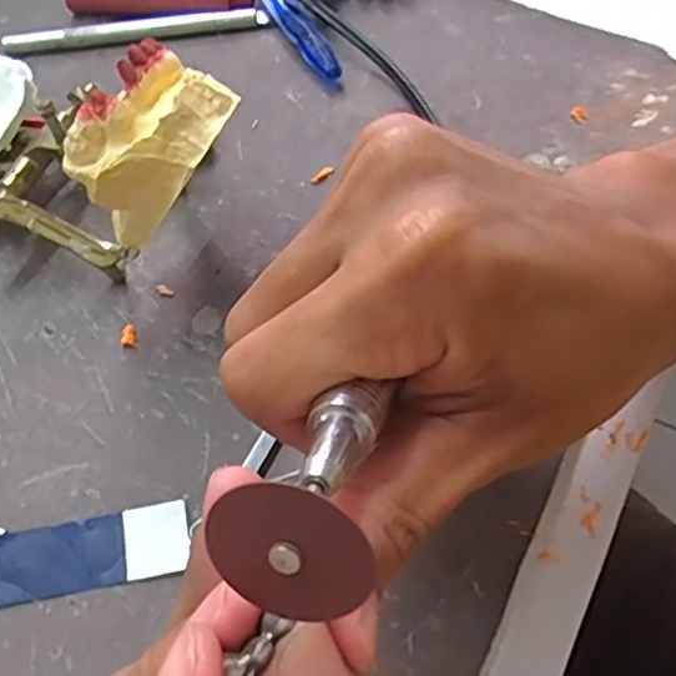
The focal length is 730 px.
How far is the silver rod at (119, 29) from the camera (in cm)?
33.4
